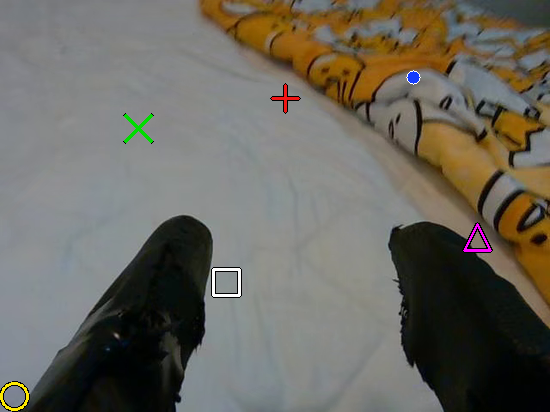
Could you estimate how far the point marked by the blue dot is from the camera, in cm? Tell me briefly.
It's roughly 41.0 cm from the lens.
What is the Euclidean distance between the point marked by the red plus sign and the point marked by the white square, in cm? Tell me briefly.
32.2 cm
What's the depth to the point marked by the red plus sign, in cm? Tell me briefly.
It's about 50.7 cm away.
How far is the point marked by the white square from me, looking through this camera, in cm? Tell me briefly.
I'd estimate 27.2 cm.
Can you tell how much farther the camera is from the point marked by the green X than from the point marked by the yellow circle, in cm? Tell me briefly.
The point marked by the green X is 20.9 cm farther back.
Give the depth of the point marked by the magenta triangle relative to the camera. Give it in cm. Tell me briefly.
The camera is 32.4 cm from the point marked by the magenta triangle.
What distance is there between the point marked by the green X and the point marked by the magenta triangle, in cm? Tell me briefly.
I'd say 38.6 cm.
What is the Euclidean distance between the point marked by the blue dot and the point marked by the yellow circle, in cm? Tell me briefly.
The distance is about 46.1 cm.
